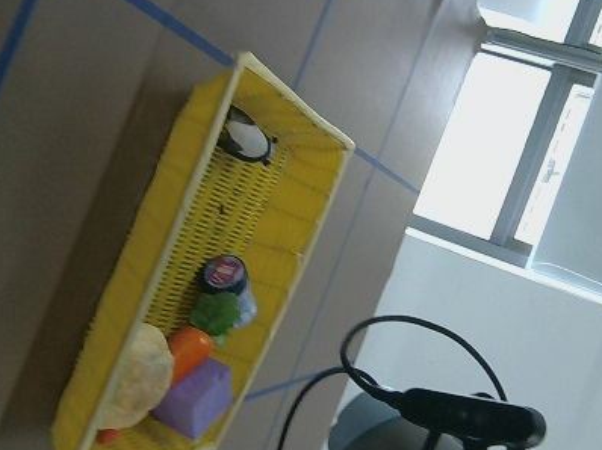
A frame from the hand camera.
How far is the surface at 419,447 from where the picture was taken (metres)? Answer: 0.507 metres
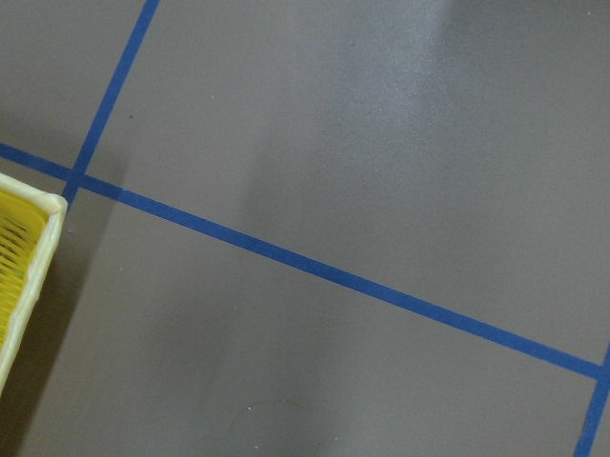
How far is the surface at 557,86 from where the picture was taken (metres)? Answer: 0.323 metres
